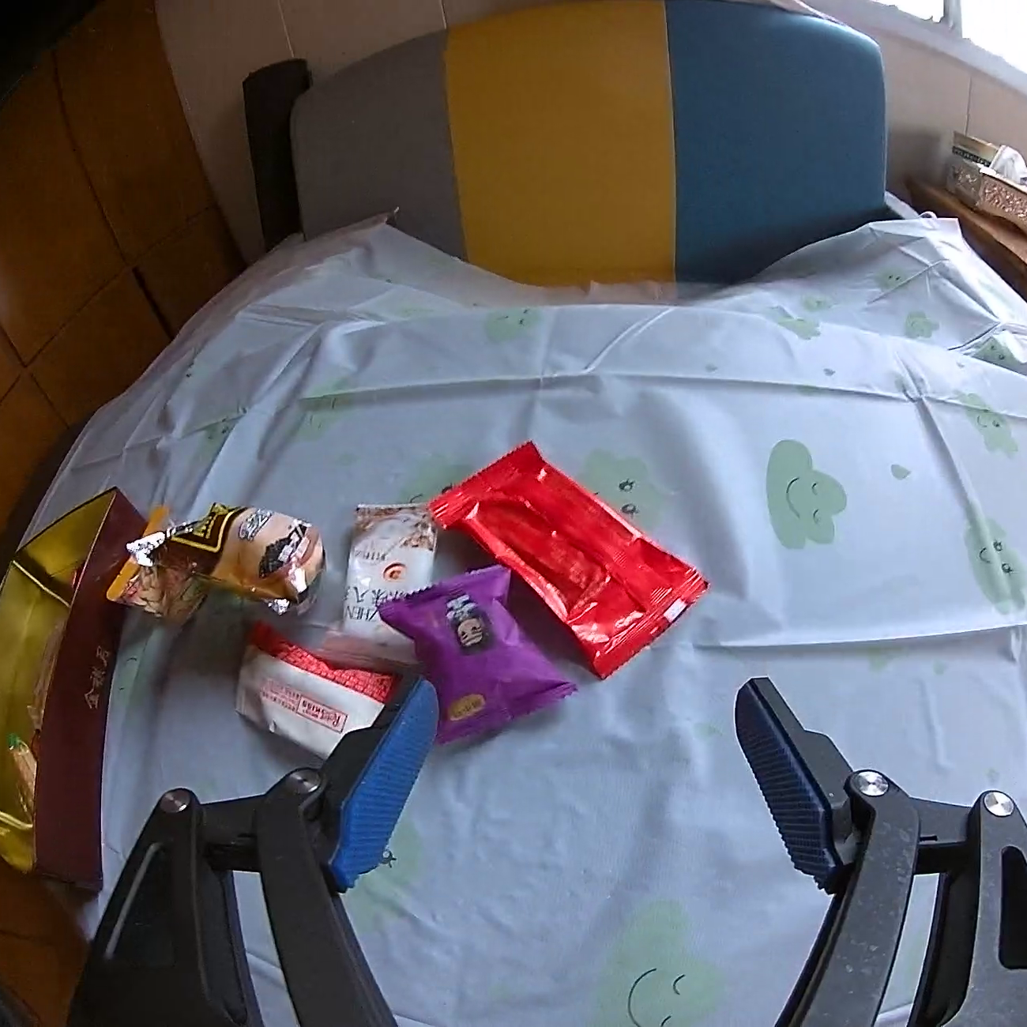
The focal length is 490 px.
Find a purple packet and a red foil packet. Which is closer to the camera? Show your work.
Purple packet: pixel (490, 675), depth ~ 17.0 cm
Red foil packet: pixel (603, 579), depth ~ 20.1 cm
Compare the depths: 17.0 < 20.1
Answer: purple packet
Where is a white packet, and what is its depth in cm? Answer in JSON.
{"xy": [393, 539], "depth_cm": 21.6}
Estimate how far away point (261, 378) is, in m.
0.341
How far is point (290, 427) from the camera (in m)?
0.294
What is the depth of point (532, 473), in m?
0.234
